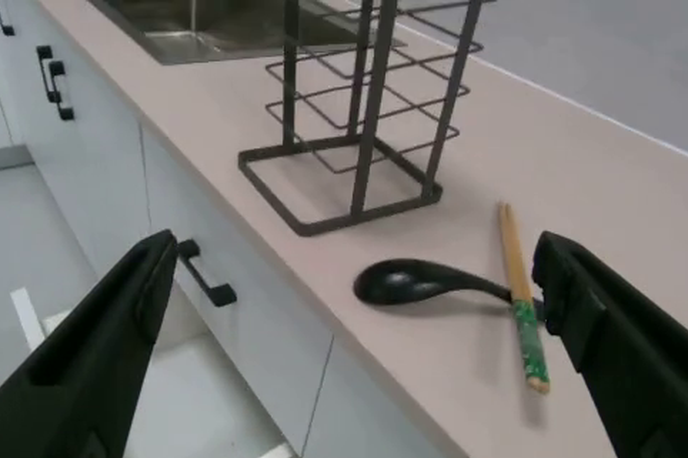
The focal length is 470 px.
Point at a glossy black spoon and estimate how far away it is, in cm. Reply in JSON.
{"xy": [403, 280], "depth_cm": 29.4}
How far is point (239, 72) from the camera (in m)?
0.579
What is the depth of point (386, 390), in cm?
27.4
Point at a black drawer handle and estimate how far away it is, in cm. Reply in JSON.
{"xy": [221, 294], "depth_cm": 45.9}
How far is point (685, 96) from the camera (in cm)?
61.1
